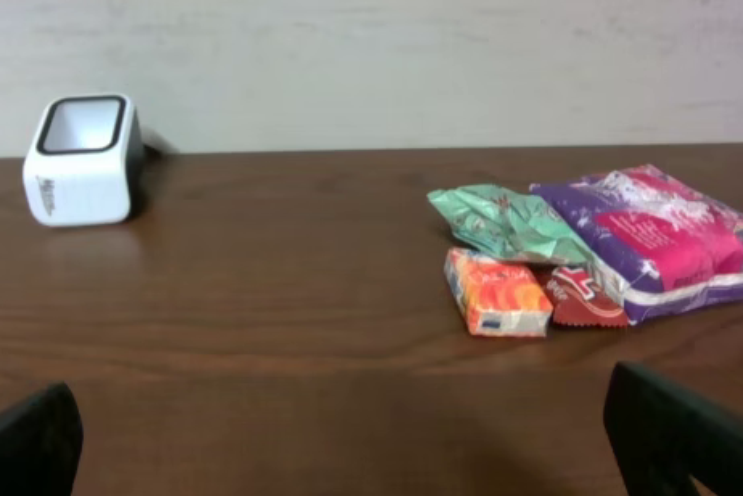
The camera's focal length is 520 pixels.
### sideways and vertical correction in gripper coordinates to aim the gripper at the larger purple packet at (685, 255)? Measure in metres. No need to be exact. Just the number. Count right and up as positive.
0.23, -0.08

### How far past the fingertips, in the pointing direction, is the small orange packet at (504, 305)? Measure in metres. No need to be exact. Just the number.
0.21

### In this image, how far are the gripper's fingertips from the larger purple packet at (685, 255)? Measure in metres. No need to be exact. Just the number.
0.33

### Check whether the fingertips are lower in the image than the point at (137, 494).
no

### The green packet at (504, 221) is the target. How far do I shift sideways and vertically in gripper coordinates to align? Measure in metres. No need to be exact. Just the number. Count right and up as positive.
0.12, -0.08

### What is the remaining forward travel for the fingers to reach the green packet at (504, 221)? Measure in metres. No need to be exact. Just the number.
0.27

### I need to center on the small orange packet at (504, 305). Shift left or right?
right

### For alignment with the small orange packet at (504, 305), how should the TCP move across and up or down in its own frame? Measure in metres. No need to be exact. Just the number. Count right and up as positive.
0.11, -0.11

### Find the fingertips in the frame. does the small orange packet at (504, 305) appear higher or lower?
higher

